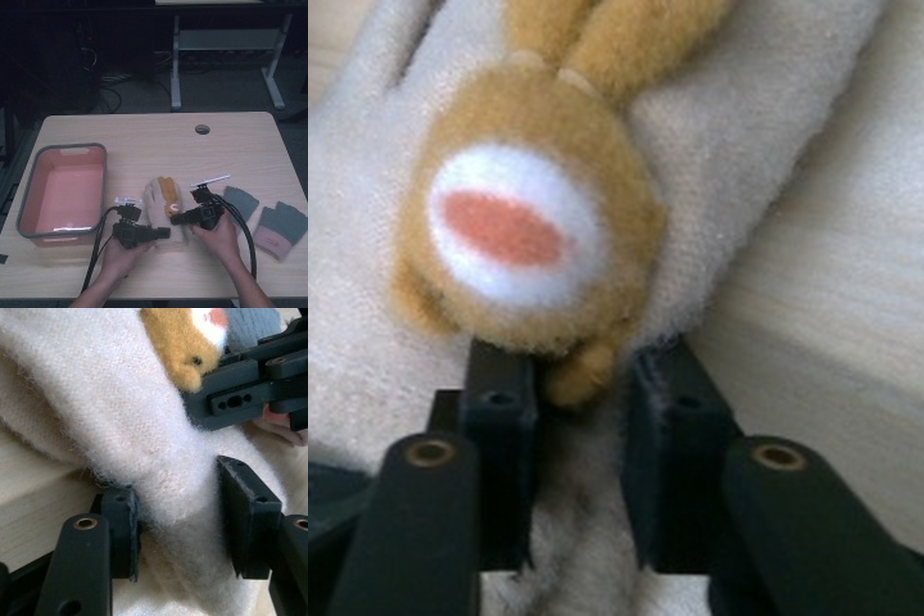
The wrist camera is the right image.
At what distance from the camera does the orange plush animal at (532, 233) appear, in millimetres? 87 mm
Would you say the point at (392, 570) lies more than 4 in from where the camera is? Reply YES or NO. NO
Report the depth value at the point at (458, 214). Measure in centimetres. 8.8 cm
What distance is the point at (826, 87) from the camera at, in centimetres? 9.1 cm
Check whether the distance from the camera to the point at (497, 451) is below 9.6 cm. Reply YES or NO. YES
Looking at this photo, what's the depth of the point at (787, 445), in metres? 0.071 m
